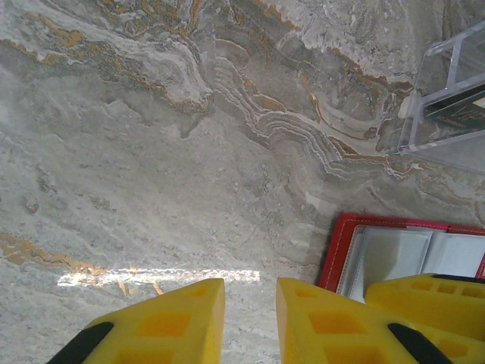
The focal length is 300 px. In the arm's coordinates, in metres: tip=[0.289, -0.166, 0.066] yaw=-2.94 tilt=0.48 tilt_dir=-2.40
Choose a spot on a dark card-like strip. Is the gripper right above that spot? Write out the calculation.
Dark card-like strip: pixel (455, 101)
Spot straight below the gripper: (204, 235)
Offset right in the picture ~ 0.130 m
Offset up in the picture ~ 0.062 m
Picture right, in the arm's axes = (cos(yaw), sin(yaw)) = (cos(-2.94), sin(-2.94)) = (-0.980, -0.200)
Picture up, in the arm's axes = (-sin(yaw), cos(yaw)) = (0.200, -0.980)
Move = offset right * picture right + offset up * picture up = 0.130 * (-0.980, -0.200) + 0.062 * (0.200, -0.980) = (-0.115, -0.087) m
Goal = tip + move = (0.289, -0.166) + (-0.115, -0.087) = (0.174, -0.253) m
Distance to move = sqrt((-0.115)**2 + (-0.087)**2) = 0.144 m
Lined up (within 0.02 m)? 0.144 >= 0.02, so no
